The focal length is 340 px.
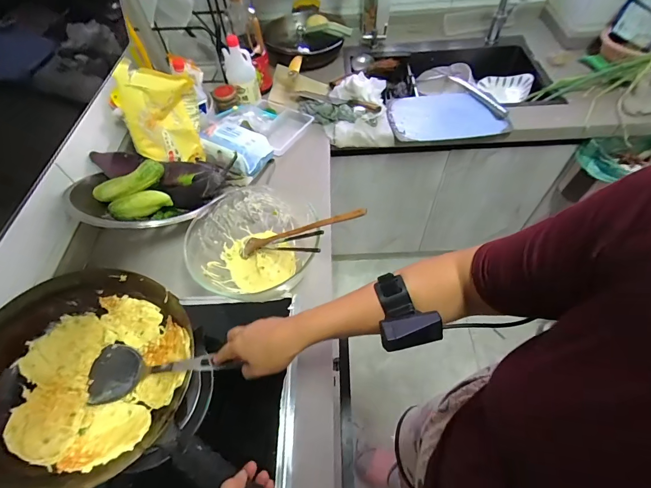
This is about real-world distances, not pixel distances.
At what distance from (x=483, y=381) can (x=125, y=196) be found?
77.5 centimetres

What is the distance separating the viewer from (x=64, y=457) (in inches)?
18.98

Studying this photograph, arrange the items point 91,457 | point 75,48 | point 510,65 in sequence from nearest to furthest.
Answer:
1. point 91,457
2. point 75,48
3. point 510,65

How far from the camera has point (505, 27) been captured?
1.243m

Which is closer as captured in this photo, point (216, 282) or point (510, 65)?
point (216, 282)

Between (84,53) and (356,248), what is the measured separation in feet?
3.603

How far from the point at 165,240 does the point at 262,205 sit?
0.847ft

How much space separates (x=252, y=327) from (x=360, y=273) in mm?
1247

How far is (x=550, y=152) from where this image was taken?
1077mm

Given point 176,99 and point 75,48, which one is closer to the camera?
point 176,99

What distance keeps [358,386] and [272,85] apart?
1169 millimetres

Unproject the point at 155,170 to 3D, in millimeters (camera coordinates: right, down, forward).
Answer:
(-377, -162, 748)

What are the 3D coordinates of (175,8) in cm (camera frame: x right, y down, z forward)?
(-42.9, -67.5, 96.6)

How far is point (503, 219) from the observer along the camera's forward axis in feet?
4.250

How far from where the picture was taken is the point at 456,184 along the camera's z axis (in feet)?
3.890

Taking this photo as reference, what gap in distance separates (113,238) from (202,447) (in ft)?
1.897

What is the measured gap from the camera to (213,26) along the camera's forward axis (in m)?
1.041

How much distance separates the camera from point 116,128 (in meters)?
0.943

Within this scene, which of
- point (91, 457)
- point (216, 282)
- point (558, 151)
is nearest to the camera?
point (91, 457)

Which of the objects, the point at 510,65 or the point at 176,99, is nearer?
the point at 176,99

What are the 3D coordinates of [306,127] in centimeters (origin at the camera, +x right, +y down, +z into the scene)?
(-5.7, -35.2, 101.5)

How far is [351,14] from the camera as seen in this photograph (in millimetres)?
1239

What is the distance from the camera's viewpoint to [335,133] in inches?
39.16
